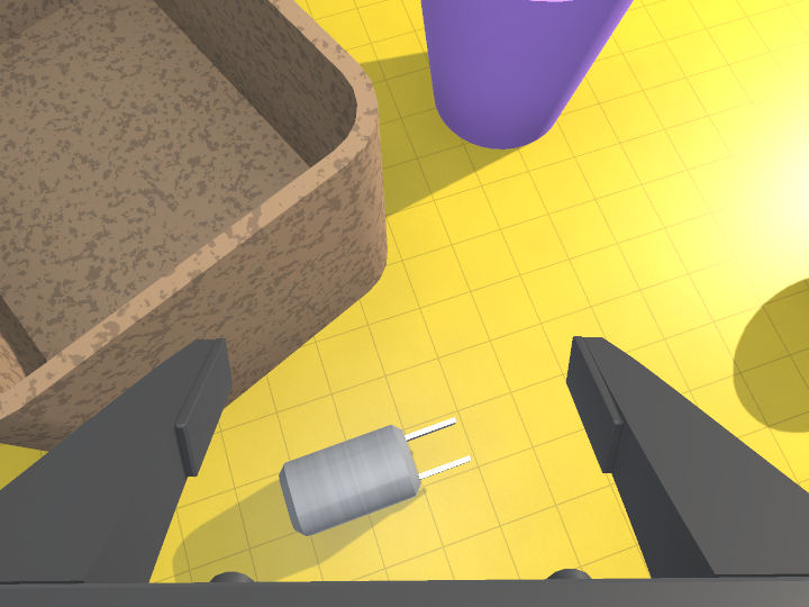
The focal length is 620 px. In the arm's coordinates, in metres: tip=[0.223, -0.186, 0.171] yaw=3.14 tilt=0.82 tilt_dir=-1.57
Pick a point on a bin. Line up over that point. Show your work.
Bin: pixel (162, 178)
Spot straight below the gripper: (402, 425)
Gap right in the picture ≈ -0.092 m
Gap up in the picture ≈ 0.096 m
Picture right, in the arm's axes = (cos(yaw), sin(yaw)) = (cos(3.14), sin(3.14)) = (-1.000, 0.002)
Picture up, in the arm's axes = (-sin(yaw), cos(yaw)) = (-0.002, -1.000)
Move = gap right × picture right + gap up × picture up = -0.092 × (-1.000, 0.002) + 0.096 × (-0.002, -1.000) = (0.092, -0.096) m
New position = tip + move = (0.223, -0.186) + (0.092, -0.096) = (0.315, -0.282) m
Distance to move = √(0.092² + (-0.096)²) = 0.133 m
Already lined up (within 0.02 m)? 0.133 ≥ 0.02, so no
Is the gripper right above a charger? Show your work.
Charger: pixel (354, 478)
Spot straight below the gripper: (402, 425)
Gap right in the picture ≈ -0.014 m
Gap up in the picture ≈ -0.019 m
Picture right, in the arm's axes = (cos(yaw), sin(yaw)) = (cos(3.14), sin(3.14)) = (-1.000, 0.002)
Picture up, in the arm's axes = (-sin(yaw), cos(yaw)) = (-0.002, -1.000)
Move = gap right × picture right + gap up × picture up = -0.014 × (-1.000, 0.002) + (-0.019) × (-0.002, -1.000) = (0.014, 0.019) m
New position = tip + move = (0.223, -0.186) + (0.014, 0.019) = (0.237, -0.167) m
Distance to move = √(0.014² + 0.019²) = 0.024 m
Lined up (within 0.02 m)? 0.024 ≥ 0.02, so no
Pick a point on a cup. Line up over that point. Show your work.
Cup: pixel (511, 62)
Spot straight below the gripper: (402, 425)
Gap right in the picture ≈ 0.035 m
Gap up in the picture ≈ 0.103 m
Picture right, in the arm's axes = (cos(yaw), sin(yaw)) = (cos(3.14), sin(3.14)) = (-1.000, 0.002)
Picture up, in the arm's axes = (-sin(yaw), cos(yaw)) = (-0.002, -1.000)
Move = gap right × picture right + gap up × picture up = 0.035 × (-1.000, 0.002) + 0.103 × (-0.002, -1.000) = (-0.035, -0.103) m
New position = tip + move = (0.223, -0.186) + (-0.035, -0.103) = (0.188, -0.289) m
Distance to move = √((-0.035)² + (-0.103)²) = 0.109 m
Already lined up (within 0.02 m)? 0.109 ≥ 0.02, so no
